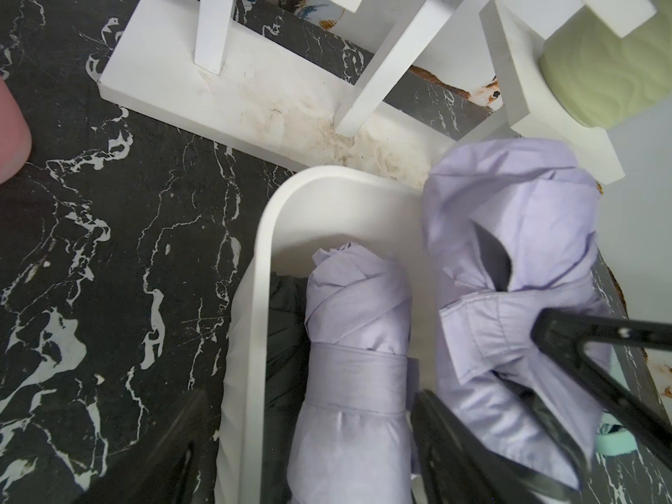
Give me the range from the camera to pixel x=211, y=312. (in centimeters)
21.6 centimeters.
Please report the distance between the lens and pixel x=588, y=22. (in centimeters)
24.2 centimeters.
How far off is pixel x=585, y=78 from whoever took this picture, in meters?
0.250 meters.
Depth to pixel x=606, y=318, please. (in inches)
4.8 inches.
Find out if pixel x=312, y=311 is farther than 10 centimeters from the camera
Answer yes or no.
Yes.
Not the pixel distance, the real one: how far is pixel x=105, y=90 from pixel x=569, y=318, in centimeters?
33.3 centimeters.
